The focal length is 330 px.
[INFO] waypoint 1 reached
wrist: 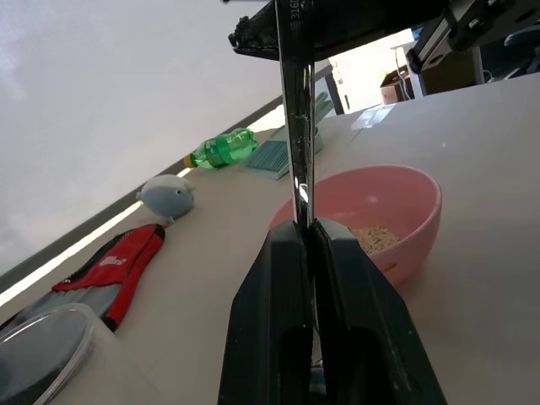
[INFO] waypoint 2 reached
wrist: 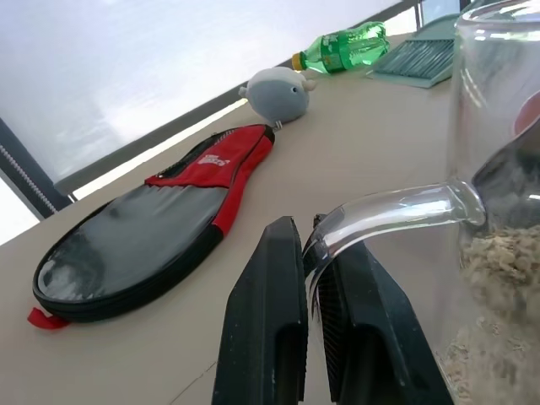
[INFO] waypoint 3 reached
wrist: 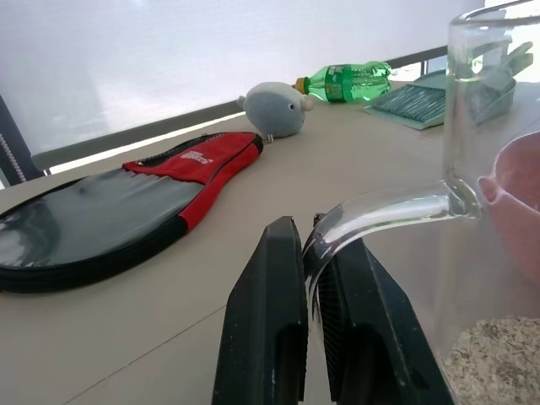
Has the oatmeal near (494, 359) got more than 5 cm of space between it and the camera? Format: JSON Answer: {"value": true}
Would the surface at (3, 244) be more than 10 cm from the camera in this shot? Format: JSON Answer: {"value": true}
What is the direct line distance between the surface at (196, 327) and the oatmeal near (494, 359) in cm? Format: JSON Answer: {"value_cm": 12.9}
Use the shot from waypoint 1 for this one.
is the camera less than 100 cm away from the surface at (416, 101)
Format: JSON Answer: {"value": true}
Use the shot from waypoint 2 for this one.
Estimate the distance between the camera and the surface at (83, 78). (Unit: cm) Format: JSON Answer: {"value_cm": 58.9}
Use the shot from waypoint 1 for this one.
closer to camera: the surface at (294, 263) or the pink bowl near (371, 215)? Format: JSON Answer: {"value": "surface at (294, 263)"}
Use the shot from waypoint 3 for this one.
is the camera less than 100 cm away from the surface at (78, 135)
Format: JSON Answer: {"value": true}
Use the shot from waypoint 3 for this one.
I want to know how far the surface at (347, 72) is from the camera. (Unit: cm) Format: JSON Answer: {"value_cm": 53.8}
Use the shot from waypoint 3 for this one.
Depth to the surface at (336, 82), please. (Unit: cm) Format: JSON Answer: {"value_cm": 54.4}
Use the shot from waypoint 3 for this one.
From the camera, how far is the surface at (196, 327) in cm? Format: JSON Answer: {"value_cm": 16.9}
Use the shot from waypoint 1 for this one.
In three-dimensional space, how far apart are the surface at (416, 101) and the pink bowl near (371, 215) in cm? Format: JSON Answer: {"value_cm": 37.8}
